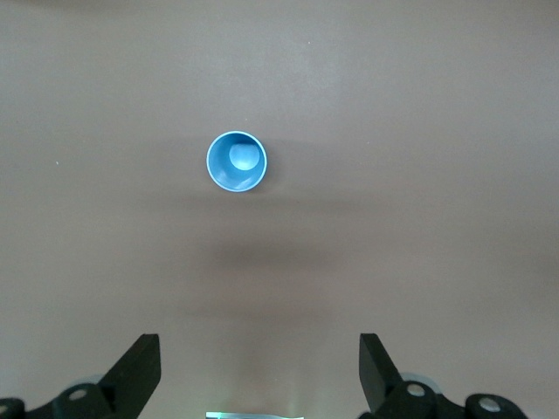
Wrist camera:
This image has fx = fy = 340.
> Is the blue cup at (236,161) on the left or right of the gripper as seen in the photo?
left
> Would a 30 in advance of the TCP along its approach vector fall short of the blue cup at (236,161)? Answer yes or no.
no
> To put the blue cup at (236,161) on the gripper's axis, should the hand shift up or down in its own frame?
up
